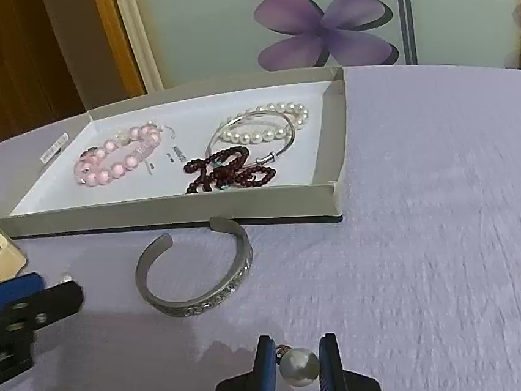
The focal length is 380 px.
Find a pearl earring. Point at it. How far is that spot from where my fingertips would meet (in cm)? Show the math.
Where the fingertips would meet: pixel (300, 355), depth ≈ 12.9 cm
Pearl earring: pixel (298, 366), depth ≈ 12.0 cm
Ahead = object depth − fingertip depth = 12.0 − 12.9 = -0.9 cm
Right of the fingertips ≈ -0.1 cm
Down from the fingertips ≈ 0.1 cm
Total distance = √(ahead² + right² + down²) = √((-0.9)² + (-0.1)² + 0.1²) = 0.9 cm
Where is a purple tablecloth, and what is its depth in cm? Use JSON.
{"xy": [512, 283], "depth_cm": 16.7}
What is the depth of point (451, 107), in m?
0.296
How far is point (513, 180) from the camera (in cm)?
21.9
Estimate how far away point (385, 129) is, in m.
0.281
